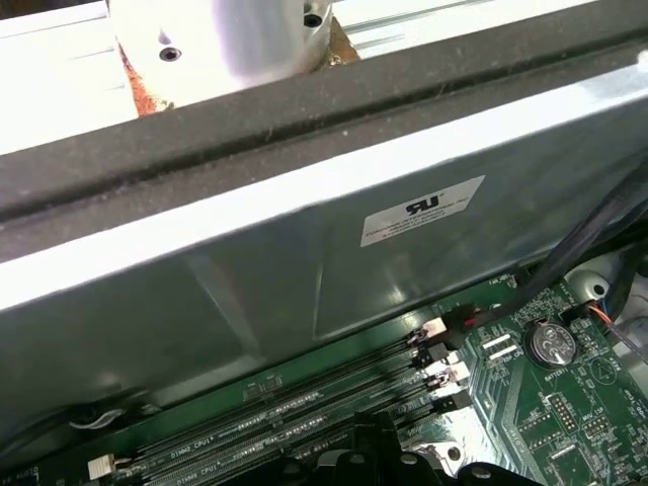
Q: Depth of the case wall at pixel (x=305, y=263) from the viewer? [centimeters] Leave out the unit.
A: 9.8
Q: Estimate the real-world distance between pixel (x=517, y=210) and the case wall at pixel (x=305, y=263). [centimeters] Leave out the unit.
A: 7.3
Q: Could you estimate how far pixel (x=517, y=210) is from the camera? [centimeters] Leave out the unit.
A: 12.6
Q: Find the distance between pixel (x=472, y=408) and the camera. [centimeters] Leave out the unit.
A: 17.8
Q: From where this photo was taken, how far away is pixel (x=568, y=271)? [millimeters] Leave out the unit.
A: 223
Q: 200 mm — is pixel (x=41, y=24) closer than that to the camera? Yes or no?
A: no
